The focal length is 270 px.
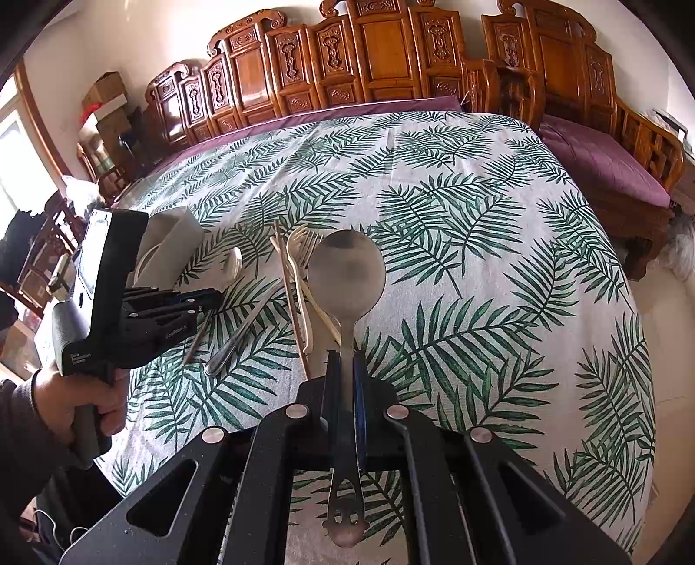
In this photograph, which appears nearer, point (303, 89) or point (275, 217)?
point (275, 217)

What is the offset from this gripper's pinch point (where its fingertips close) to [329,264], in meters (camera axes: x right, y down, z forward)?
(-0.010, -0.053, 0.017)

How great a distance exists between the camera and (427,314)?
210 millimetres

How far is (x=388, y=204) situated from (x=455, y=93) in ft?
3.36

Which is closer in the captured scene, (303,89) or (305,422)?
(305,422)

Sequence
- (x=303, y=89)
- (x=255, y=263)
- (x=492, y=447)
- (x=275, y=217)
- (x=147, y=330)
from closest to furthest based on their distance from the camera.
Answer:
(x=492, y=447) → (x=147, y=330) → (x=255, y=263) → (x=275, y=217) → (x=303, y=89)

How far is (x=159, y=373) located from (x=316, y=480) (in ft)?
0.66

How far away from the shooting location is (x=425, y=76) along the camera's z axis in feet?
2.74

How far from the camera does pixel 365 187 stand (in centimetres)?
33.7

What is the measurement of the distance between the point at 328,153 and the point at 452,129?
24.7 centimetres

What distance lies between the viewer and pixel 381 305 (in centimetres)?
22.5

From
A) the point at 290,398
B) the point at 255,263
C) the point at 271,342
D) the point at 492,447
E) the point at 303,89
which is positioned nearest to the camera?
the point at 492,447

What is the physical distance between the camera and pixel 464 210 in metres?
0.27

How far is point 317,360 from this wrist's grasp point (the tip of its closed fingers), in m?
0.08

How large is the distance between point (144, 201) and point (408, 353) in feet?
2.70

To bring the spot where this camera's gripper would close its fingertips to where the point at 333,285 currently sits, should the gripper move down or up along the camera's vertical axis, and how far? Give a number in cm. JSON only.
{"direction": "up", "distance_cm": 4.1}

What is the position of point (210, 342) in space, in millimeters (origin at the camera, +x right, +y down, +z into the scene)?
(-135, 49, 240)

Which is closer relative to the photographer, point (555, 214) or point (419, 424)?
point (419, 424)

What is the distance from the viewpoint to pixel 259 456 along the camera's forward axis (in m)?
0.06

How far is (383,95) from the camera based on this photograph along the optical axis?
95.4 centimetres

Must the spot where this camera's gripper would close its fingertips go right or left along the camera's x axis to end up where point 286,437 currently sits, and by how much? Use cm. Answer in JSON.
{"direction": "left", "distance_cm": 1.9}

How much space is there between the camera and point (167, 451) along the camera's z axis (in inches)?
6.88

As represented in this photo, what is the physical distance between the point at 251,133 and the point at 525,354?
1321 millimetres

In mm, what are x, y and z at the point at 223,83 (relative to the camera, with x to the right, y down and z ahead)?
(-692, -1183, 1042)

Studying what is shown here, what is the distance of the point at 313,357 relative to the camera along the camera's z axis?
0.21m

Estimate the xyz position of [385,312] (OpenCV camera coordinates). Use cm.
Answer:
(3.3, 1.6, 22.0)

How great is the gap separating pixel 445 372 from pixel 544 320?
10.1 centimetres
